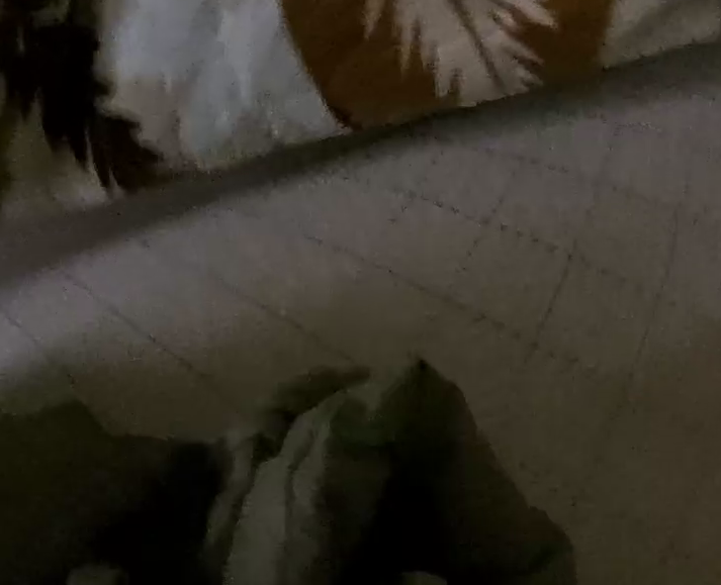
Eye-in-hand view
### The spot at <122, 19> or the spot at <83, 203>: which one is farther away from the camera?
the spot at <83, 203>

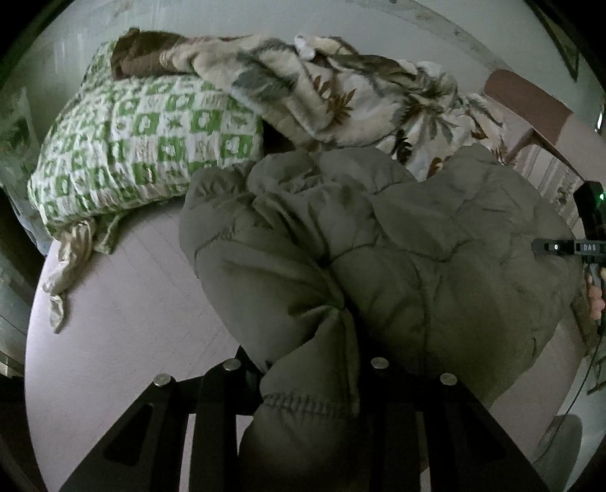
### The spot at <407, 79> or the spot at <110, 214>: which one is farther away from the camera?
the spot at <407, 79>

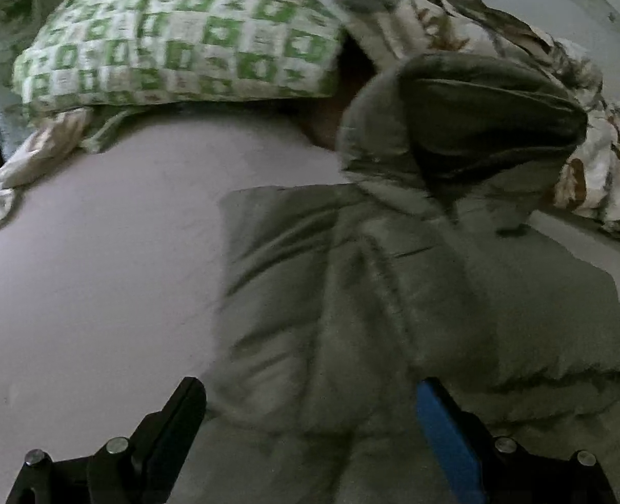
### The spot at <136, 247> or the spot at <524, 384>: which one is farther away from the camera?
the spot at <136, 247>

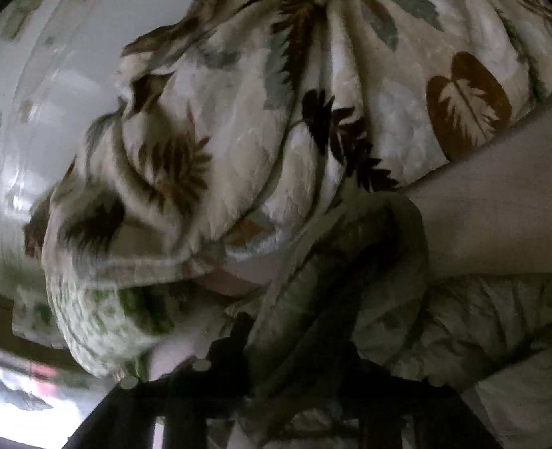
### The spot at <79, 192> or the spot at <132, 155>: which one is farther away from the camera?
the spot at <79, 192>

